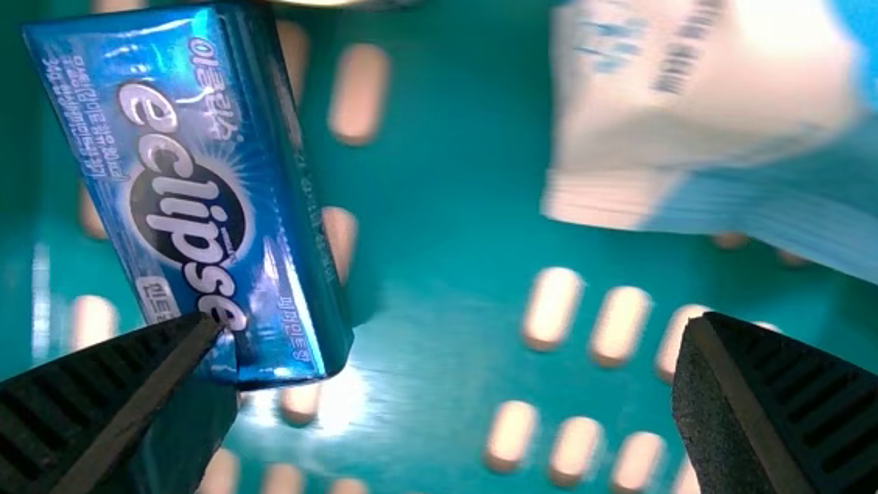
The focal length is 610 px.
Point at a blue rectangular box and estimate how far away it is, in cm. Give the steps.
Pixel: (195, 200)
Edge pixels: (144, 11), (239, 384)
Size in the image = √((239 − 144)² + (384 − 11)²) = 385 px
Actual size ≈ 7.2 cm
Distance from the camera = focal length × actual size ÷ size in the image = 610 × 7.2 ÷ 385 = 11.4 cm
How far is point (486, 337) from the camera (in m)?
0.15
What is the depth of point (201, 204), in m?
0.11
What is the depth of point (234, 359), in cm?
12.4
